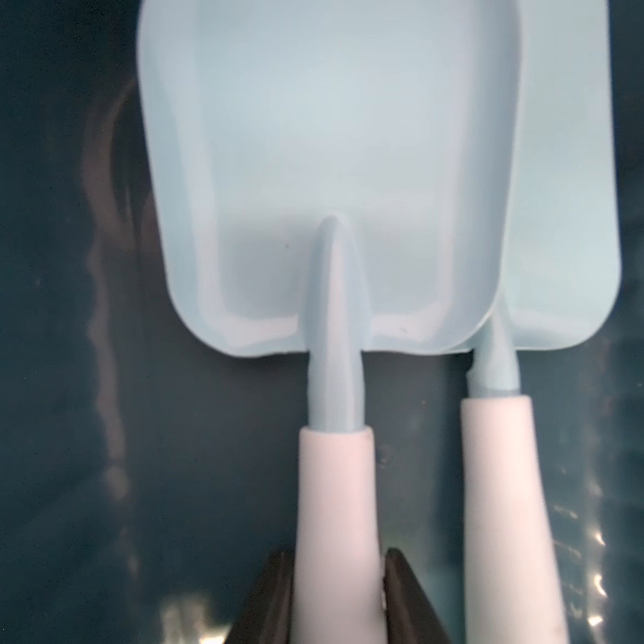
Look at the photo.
Only counting the approach direction, the light-blue shovel near (328, 168) is forward of the fingertip plane by 0.03 meters.
In tool coordinates, the vertical delta from the gripper's pointing axis to the light-blue shovel near (328, 168) is 0.08 meters up.
